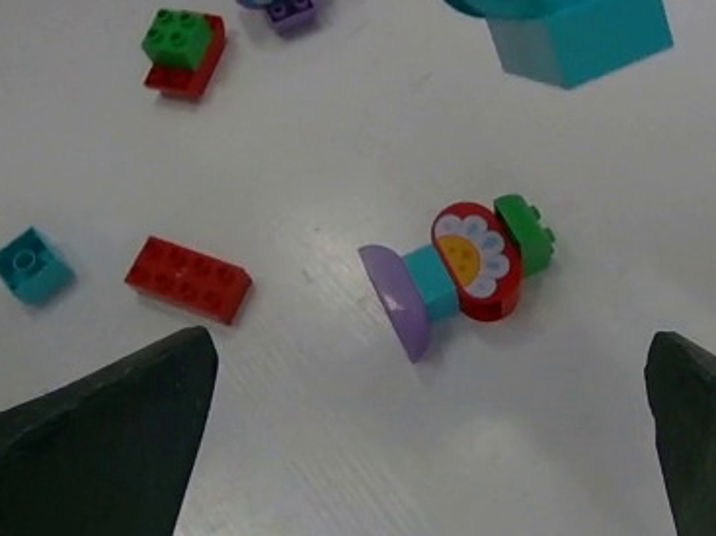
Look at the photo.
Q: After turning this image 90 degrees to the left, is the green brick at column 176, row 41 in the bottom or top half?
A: bottom
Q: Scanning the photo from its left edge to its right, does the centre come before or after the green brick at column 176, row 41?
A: after
